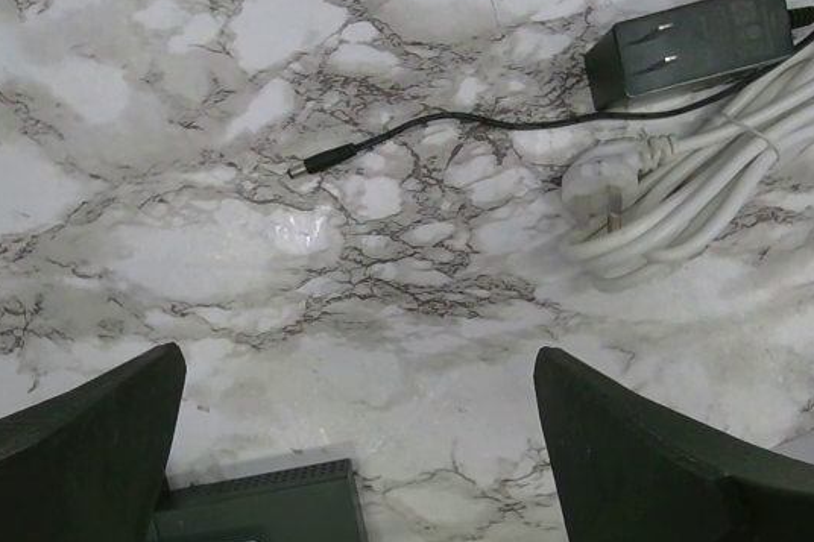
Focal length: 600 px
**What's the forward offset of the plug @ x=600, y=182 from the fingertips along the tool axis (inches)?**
5.1 inches.

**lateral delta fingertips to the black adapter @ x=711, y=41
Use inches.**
Right 5.7 inches.

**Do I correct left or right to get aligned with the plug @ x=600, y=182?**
Right.

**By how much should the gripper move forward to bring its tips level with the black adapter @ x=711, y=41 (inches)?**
6.2 inches.

